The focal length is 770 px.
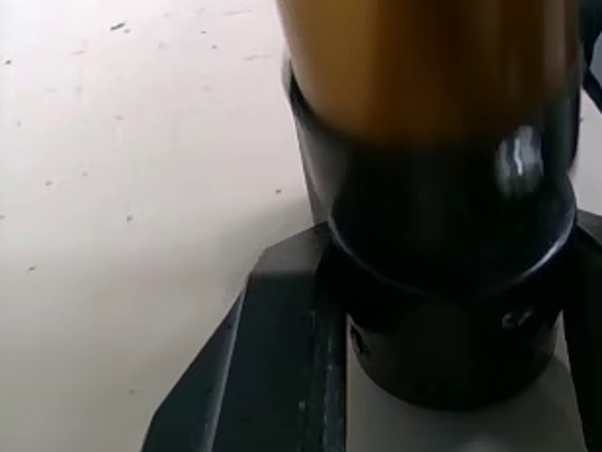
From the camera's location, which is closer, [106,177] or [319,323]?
[319,323]

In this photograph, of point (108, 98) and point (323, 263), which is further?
point (108, 98)

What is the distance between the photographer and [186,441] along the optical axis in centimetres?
6.6

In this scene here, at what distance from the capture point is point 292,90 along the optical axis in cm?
7.0

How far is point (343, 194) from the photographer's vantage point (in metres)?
0.07

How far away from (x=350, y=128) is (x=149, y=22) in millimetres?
96

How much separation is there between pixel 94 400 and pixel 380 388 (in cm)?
3.7

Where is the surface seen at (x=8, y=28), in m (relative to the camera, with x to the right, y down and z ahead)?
(-0.057, -0.039, 0.155)

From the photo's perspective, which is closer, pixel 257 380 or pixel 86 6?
pixel 257 380

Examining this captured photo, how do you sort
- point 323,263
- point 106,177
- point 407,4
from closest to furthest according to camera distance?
point 407,4 → point 323,263 → point 106,177

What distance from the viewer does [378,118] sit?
63 mm

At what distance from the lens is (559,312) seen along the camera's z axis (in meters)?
0.09

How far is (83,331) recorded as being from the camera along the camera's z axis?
0.361 feet

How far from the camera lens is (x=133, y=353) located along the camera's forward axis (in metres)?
0.11

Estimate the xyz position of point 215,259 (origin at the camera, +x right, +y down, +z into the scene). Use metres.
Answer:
(-0.012, 0.005, 0.113)

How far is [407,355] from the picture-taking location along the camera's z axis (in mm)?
87

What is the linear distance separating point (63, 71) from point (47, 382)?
63 millimetres

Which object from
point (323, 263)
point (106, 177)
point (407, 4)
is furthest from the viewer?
point (106, 177)

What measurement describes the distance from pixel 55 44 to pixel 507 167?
0.11 meters

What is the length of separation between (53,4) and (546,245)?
0.12 m

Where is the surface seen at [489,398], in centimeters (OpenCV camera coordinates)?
(2.3, 2.1, 9.4)

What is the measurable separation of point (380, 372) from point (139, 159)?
0.06 meters

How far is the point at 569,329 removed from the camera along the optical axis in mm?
85
